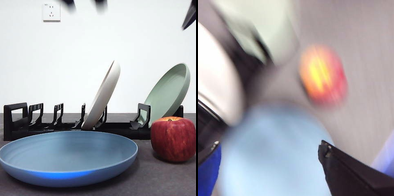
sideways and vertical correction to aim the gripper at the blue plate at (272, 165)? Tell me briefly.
The move is 0.002 metres to the right and 0.145 metres down.
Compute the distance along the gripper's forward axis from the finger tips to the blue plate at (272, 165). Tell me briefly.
0.178 metres.
